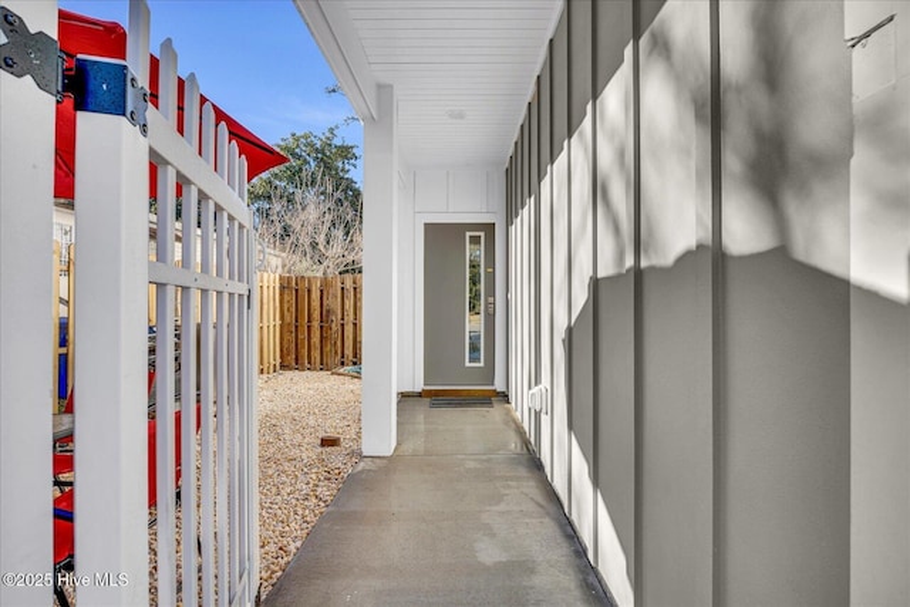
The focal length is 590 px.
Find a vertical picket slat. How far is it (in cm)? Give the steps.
Location: (235, 380)
Opposite edges: (235, 145), (235, 584)
Size in the image = 584 - 145 = 439 px
Actual size ≈ 166.8 cm
Distance = focal length × actual size / size in the image = 590 × 166.8 / 439 = 224.2 cm
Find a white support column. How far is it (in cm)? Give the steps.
Location: (380, 279)
Opposite edges: (380, 455), (383, 86)
Size in the image = √((383 - 380)² + (455 - 86)²) = 369 px
Actual size ≈ 269.1 cm
Distance = focal length × actual size / size in the image = 590 × 269.1 / 369 = 430.3 cm
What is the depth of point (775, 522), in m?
1.593
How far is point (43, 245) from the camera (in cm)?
135.7
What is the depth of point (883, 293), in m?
1.326
